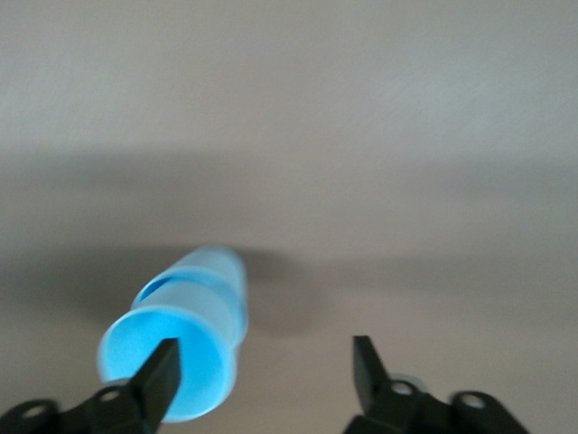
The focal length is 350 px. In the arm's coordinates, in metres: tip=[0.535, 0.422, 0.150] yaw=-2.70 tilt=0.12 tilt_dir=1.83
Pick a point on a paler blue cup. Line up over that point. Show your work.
Paler blue cup: at (193, 303)
Going straight down, the gripper lands at: (280, 248)
Error right in the image ≈ -0.043 m
Error up in the image ≈ 0.008 m, after correcting for the viewing angle (in raw pixels, the point is below the landing spot)
Image right, in the arm's axes = (cos(yaw), sin(yaw)) = (cos(-2.70), sin(-2.70)) = (-0.904, -0.427)
Image up, in the arm's axes = (-sin(yaw), cos(yaw)) = (0.427, -0.904)
Move = error right × image right + error up × image up = -0.043 × (-0.904, -0.427) + 0.008 × (0.427, -0.904) = (0.042, 0.011) m
Target = tip + move = (0.535, 0.422) + (0.042, 0.011) = (0.577, 0.433) m
Length of the move = √(0.042² + 0.011²) = 0.043 m
Lined up already (within 0.02 m)? 0.043 ≥ 0.02, so no
